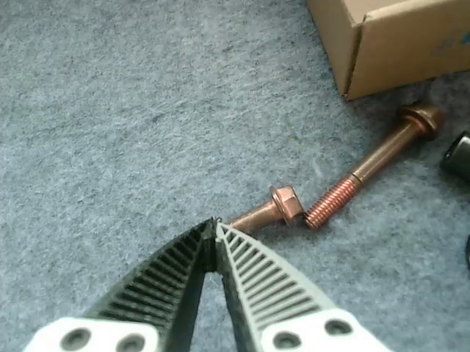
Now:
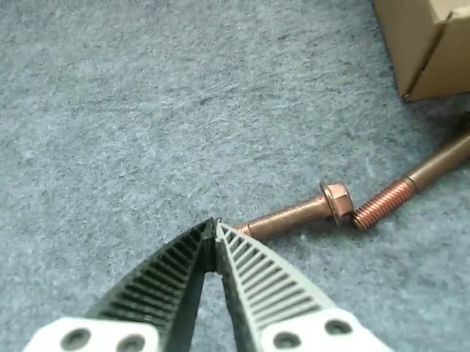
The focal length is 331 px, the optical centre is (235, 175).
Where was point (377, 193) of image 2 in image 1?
[326, 191]
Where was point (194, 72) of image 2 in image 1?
[144, 90]
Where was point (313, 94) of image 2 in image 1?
[260, 101]
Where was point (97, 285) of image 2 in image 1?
[63, 313]
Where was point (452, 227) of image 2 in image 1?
[398, 217]
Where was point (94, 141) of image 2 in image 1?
[51, 169]
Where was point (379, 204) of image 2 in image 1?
[327, 203]
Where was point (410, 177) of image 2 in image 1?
[354, 173]
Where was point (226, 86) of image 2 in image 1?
[176, 101]
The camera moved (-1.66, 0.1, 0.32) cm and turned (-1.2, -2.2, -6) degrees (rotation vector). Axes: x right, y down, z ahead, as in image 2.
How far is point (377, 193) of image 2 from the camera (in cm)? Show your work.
Match in image 1: (326, 191)
Lens distortion: small
Without the rotation = (326, 191) rotated by (1.2, 2.2, 6) degrees = (338, 194)
Shift in x = 338 - 377 = -39 px
Pixels from centre = 338 - 235 = 103 px
Depth = (focal length * move right - pixels from centre * move ahead) / shift = (331 * (-1.66) - 103 * 0.32) / (-39) = (-549.46 - 32.96) / (-39) = -582.42 / (-39) = 14.9 cm
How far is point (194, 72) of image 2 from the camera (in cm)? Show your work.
Match in image 1: (144, 90)
Lens distortion: small
Without the rotation = (144, 90) rotated by (1.2, 2.2, 6) degrees = (167, 75)
Shift in x = 167 - 194 = -27 px
Pixels from centre = 167 - 235 = -68 px
Depth = (focal length * move right - pixels from centre * move ahead) / shift = (331 * (-1.66) - (-68) * 0.32) / (-27) = (-549.46 - (-21.76)) / (-27) = -527.7 / (-27) = 19.5 cm
